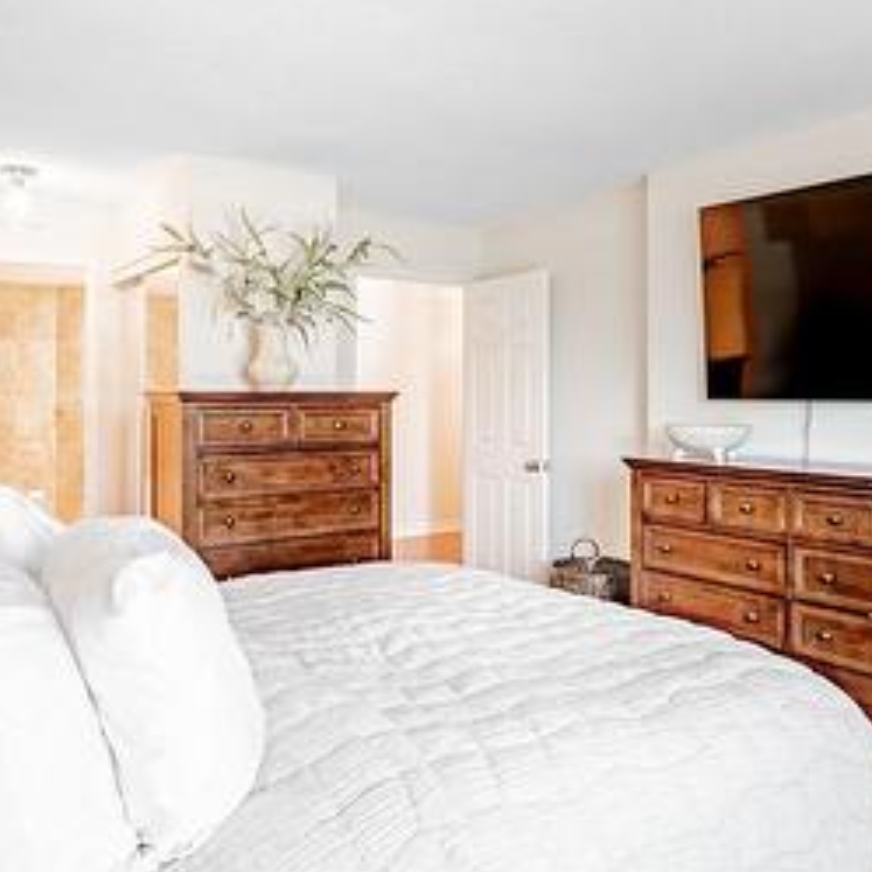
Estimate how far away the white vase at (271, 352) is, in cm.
397.3
